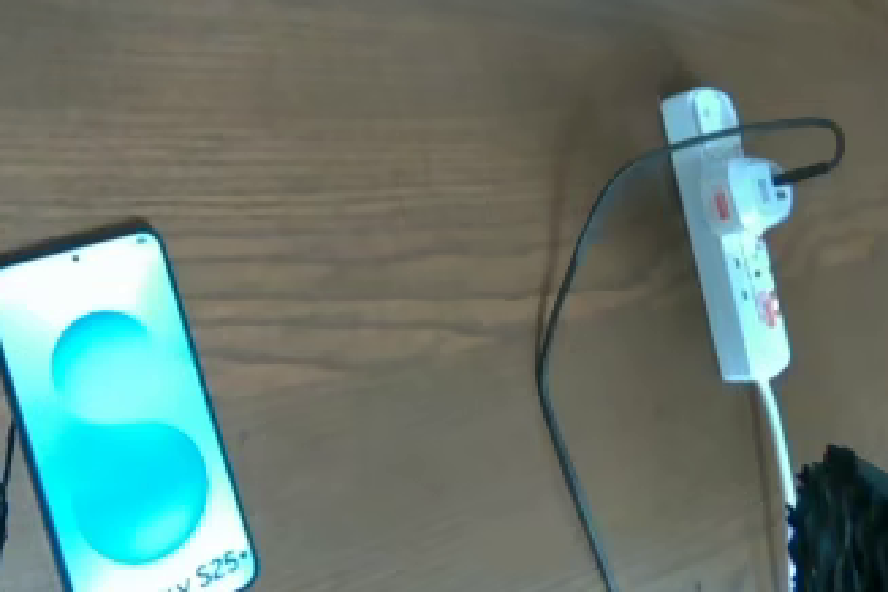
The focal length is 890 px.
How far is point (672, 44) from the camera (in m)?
0.659
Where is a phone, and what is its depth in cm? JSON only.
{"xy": [80, 294], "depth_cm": 35.2}
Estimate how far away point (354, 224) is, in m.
0.450
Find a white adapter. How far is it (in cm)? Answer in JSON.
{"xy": [737, 205], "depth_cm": 57.2}
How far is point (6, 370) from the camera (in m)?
0.332
